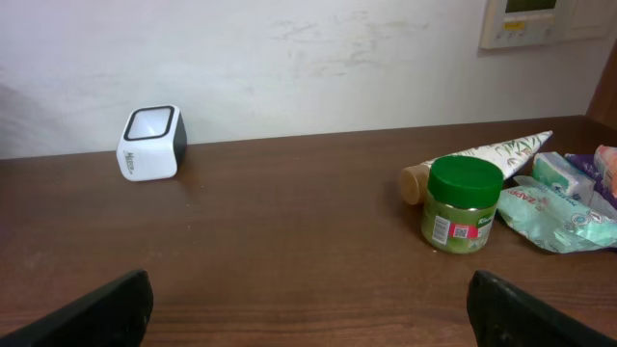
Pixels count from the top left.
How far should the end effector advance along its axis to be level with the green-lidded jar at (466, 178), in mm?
195 millimetres ahead.
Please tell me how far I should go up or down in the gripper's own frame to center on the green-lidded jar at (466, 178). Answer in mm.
The gripper should go 57 millimetres down.
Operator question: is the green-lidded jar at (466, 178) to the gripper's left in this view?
No.
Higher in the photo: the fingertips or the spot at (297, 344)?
In the photo, the fingertips appear higher than the spot at (297, 344).
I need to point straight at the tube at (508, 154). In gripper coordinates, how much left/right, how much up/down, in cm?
Move 26.5 centimetres right and 7.7 centimetres down.
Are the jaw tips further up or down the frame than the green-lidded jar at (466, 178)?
In the frame, the jaw tips appear further down.
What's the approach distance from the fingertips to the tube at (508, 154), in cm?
Around 31.2 centimetres to go.
